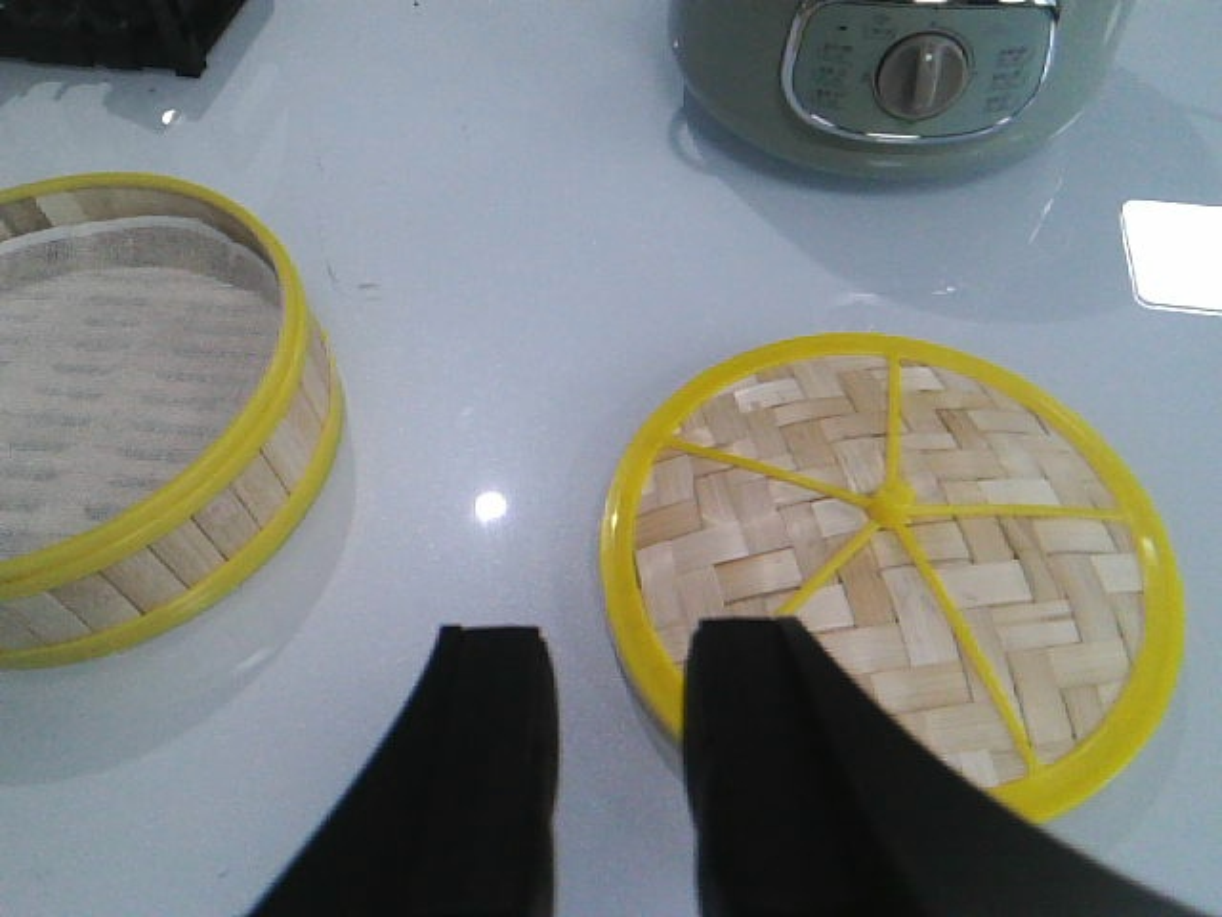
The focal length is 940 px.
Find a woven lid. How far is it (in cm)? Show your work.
Position in the image: (888, 491)
Edges: (611, 491), (1181, 629)
Span in the image = √((1181 − 611)² + (629 − 491)²) = 586 px
Physical span ≈ 21.7 cm
Distance from the camera = focal length × physical span / span in the image = 940 × 21.7 / 586 = 34.8 cm
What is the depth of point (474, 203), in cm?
52.4
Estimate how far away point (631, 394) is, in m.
0.444
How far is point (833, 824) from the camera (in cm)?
7.6
